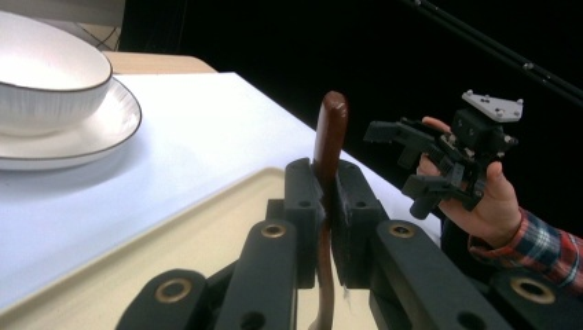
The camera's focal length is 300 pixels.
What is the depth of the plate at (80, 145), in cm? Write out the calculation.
Real span: about 13.1 cm
Opposite edges: (7, 168), (138, 102)
Span in the image = sqrt((138 - 7)^2 + (168 - 102)^2) = 147 px
Depth = focal length * real span / span in the image = 300 * 13.1 / 147 = 26.7 cm
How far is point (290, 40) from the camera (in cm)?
124.1
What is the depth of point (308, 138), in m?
0.539
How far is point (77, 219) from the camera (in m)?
0.216
